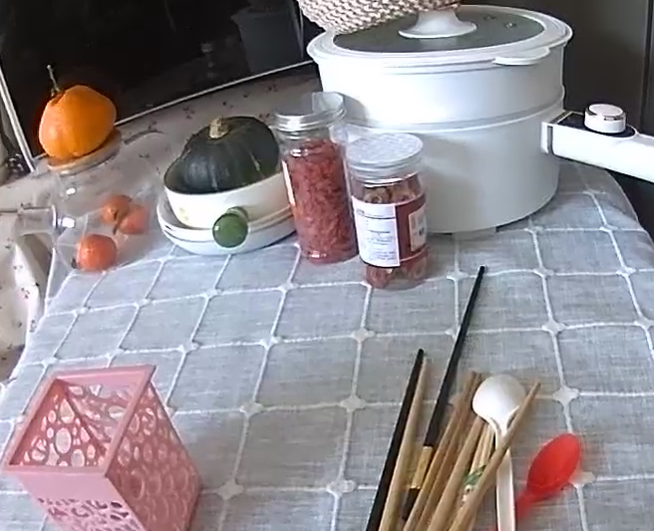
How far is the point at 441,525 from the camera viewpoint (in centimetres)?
31.0

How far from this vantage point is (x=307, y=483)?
361mm

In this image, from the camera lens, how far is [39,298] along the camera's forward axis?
707 mm

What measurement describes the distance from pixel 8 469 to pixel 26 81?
18.99 inches

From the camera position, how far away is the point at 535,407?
37.5cm

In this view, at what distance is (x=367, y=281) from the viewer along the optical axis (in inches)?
20.62

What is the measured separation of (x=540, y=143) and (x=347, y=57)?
0.180 metres

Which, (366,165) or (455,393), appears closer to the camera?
(455,393)

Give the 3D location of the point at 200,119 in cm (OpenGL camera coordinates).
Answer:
(-15.8, 18.6, -74.1)

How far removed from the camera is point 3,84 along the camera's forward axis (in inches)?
23.71

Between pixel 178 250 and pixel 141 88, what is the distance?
206 mm

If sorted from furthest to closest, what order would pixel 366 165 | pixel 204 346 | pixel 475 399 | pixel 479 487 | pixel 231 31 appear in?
1. pixel 231 31
2. pixel 204 346
3. pixel 366 165
4. pixel 475 399
5. pixel 479 487

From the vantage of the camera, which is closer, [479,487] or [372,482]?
[479,487]

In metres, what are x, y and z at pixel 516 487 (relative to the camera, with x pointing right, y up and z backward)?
(0.109, -0.127, -0.325)

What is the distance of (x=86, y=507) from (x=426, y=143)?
0.363 meters

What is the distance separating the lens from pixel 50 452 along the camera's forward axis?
12.79 inches

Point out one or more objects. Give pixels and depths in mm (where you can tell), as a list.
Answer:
- white spoon [495, 399]: 373 mm
- pink perforated holder [103, 465]
- red spoon [534, 479]: 324 mm

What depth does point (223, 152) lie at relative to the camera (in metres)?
0.578
